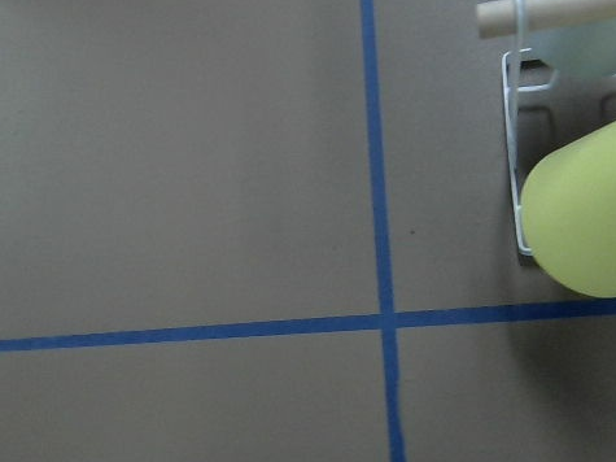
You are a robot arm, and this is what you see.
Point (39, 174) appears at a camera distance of 51.0 cm.
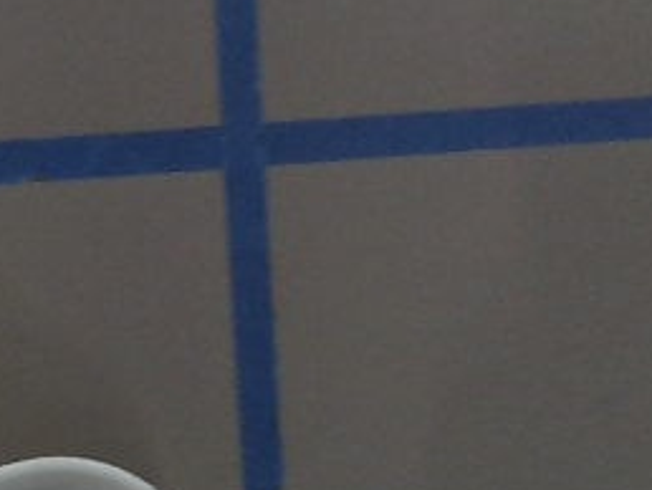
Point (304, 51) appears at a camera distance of 27.8 cm.
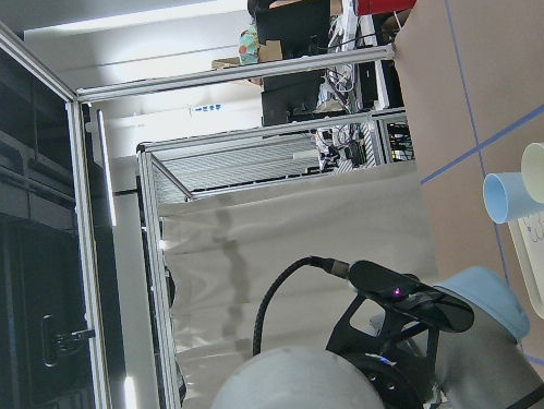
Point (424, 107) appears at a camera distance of 125.5 cm.
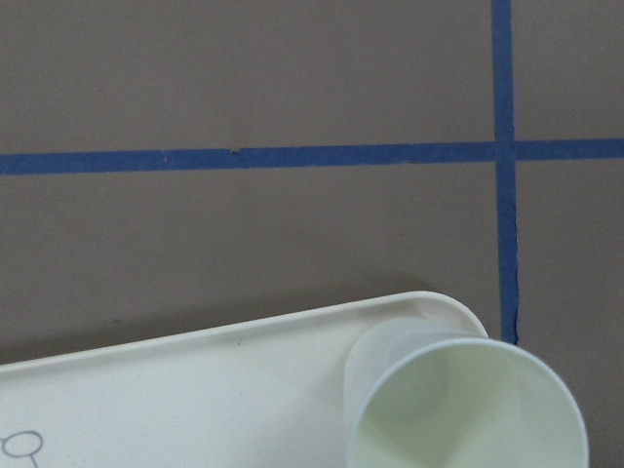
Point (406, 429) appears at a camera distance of 21.9 cm.
